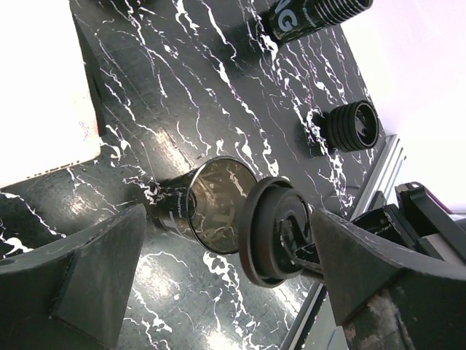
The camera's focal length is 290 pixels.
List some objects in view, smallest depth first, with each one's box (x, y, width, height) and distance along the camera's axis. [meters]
1. white board: [0, 0, 100, 188]; 0.224 m
2. black cylindrical container: [325, 101, 55, 51]; 0.487 m

